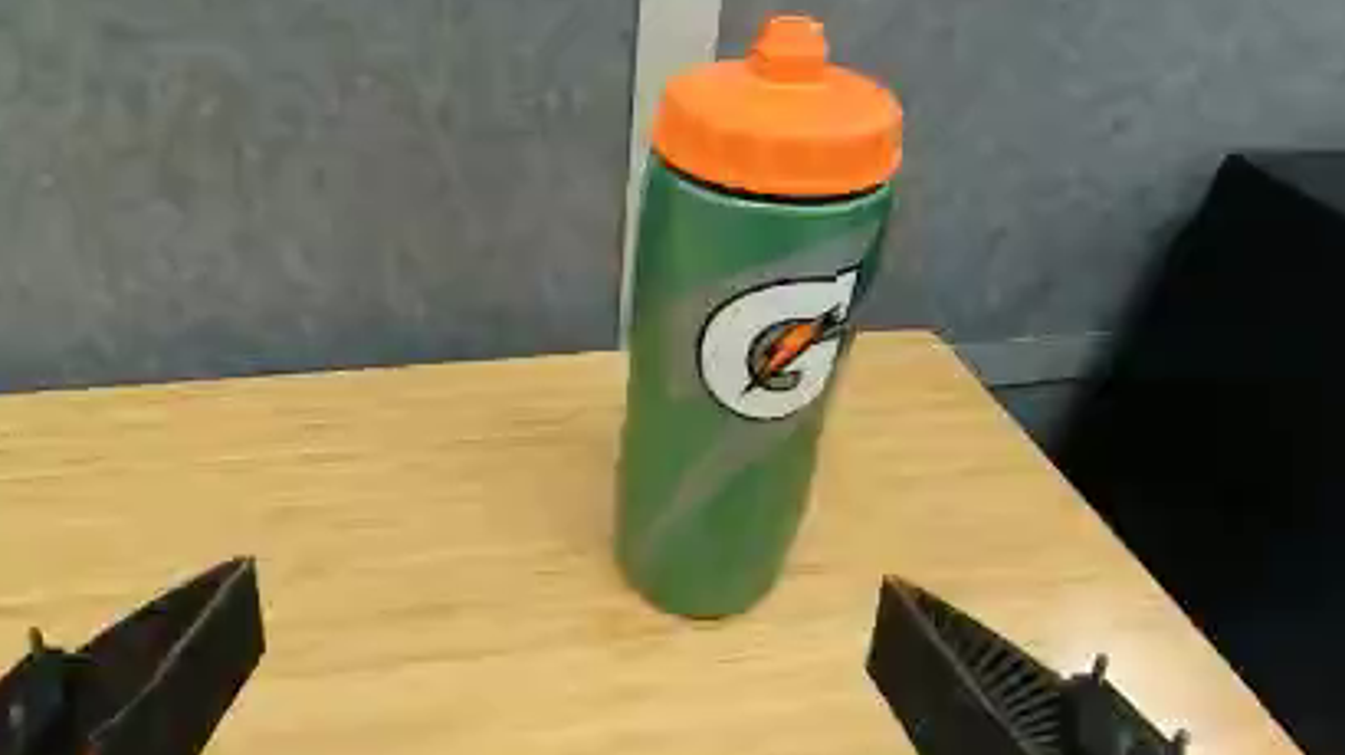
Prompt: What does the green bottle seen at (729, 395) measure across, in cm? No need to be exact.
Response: About 7 centimetres across.

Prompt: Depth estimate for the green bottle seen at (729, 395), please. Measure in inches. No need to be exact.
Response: Approximately 10 inches.

